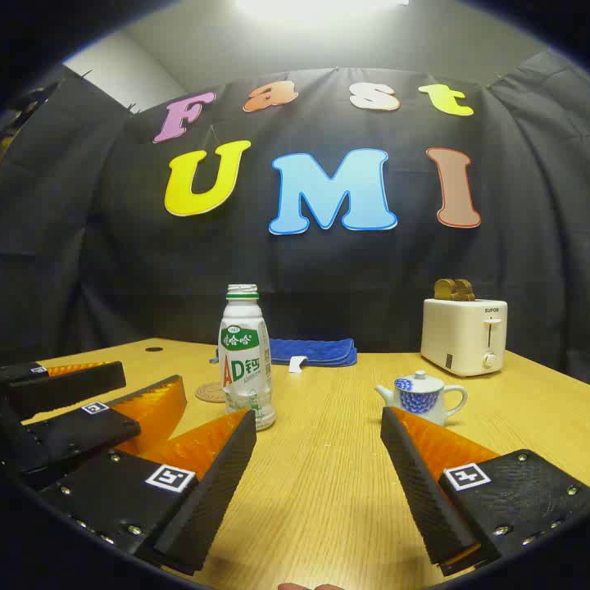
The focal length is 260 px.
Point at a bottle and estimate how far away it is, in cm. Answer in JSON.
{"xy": [242, 347], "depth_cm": 27.1}
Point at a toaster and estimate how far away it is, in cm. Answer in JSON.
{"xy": [465, 324], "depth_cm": 42.8}
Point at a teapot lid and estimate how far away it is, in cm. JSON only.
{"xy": [418, 383], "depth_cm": 26.9}
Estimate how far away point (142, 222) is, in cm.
72.8
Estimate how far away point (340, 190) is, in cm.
69.1
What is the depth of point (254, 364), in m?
0.275
